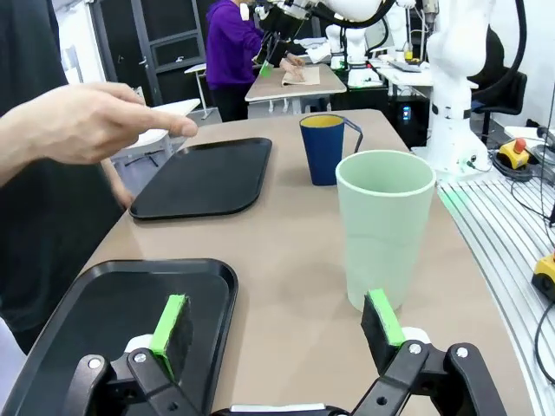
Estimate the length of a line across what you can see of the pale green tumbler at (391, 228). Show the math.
Physical size ≈ 7.4 cm
Edges: (344, 233), (426, 225)
Size in pixels = √((426 − 344)² + (233 − 225)²) = 82 px
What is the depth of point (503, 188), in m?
0.717
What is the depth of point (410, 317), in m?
0.304
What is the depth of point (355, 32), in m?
1.622
